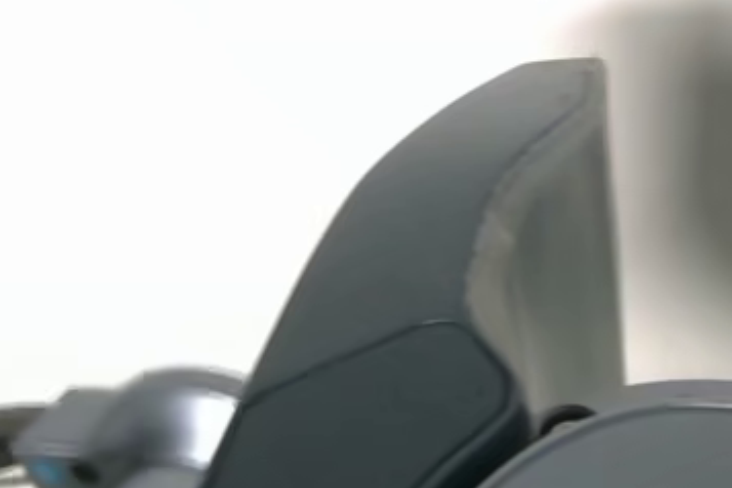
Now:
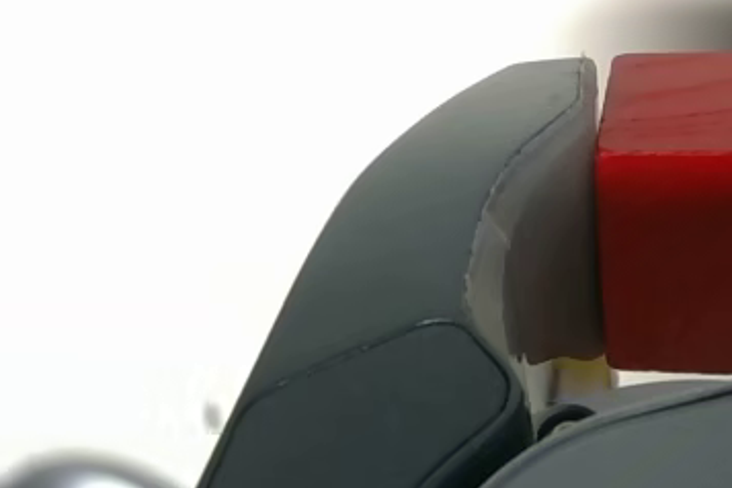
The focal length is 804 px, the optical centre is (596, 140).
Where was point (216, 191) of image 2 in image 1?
[397, 36]
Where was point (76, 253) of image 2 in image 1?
[213, 111]
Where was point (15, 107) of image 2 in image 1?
out of view
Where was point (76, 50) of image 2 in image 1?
out of view
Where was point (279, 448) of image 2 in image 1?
on the gripper
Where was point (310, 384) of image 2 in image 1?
on the gripper
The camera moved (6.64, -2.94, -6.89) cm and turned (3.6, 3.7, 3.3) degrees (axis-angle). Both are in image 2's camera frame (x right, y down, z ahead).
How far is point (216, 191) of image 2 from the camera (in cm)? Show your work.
In image 1: (397, 36)
Lens distortion: small
With the camera's turn undone = (397, 36) rotated by (-3.6, -3.7, -3.3) degrees = (338, 99)
Disparity in x = 338 − 216 = 122 px
Pixels from centre = 338 − 596 = -258 px
Depth = (focal length × move right − pixels from centre × move ahead) ÷ disparity = (804 × 6.64 − (-258) × (-6.89)) ÷ 122 = (5338.56 − 1777.62) ÷ 122 = 3560.94 ÷ 122 = 29.2 cm
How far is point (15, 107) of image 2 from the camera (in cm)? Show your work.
In image 1: out of view, so can't triangulate
Depth ≈ 27.6 cm
